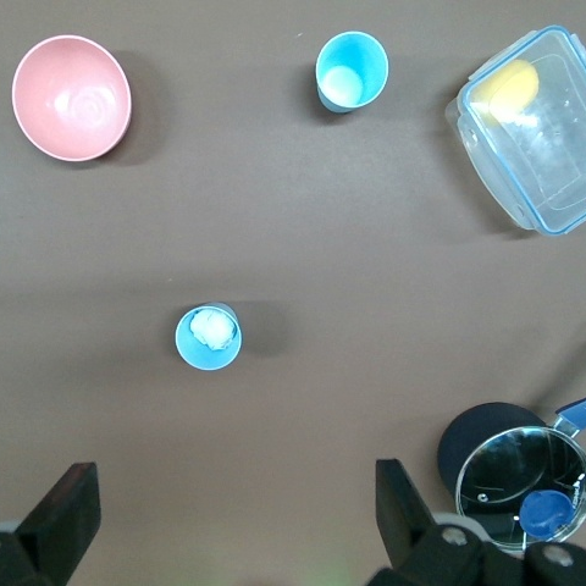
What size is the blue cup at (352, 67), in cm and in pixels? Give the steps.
Actual span ~ 8.6 cm
Edge pixels: (352, 32), (352, 110)
Span in the image = 110 - 32 = 78 px
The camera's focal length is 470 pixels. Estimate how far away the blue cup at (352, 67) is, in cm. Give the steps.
Distance = focal length * actual span / span in the image = 470 * 8.6 / 78 = 51.8 cm
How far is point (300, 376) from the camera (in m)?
0.642
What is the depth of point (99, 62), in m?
0.544
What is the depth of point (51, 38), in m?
0.524
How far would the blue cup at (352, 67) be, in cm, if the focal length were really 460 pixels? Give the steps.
Distance = focal length * actual span / span in the image = 460 * 8.6 / 78 = 50.7 cm
